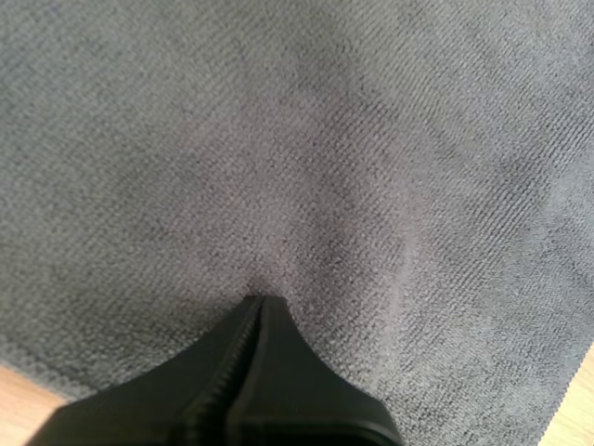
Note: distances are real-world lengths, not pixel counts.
Q: Can you estimate how far point (213, 227) is from point (243, 324)? Tell me briefly.
A: Estimated: 3.4 cm.
Q: Can you estimate how far point (181, 342) is from point (483, 307)? Tell me briefly.
A: Estimated: 11.3 cm.
Q: Can you estimate how far point (376, 57) is from point (103, 364)? Tell me briefly.
A: Estimated: 13.5 cm.
Q: Find the distance between point (181, 342) and the camera. Answer in a sentence.
A: I'd estimate 11.2 cm.
Q: If I'm looking through this camera, how far away is point (103, 364)? Answer in a sentence.
A: Point (103, 364) sits about 10.5 cm away.
Q: At what distance from the camera does point (483, 307) appear? Answer in a sentence.
A: The depth is 14.2 cm.
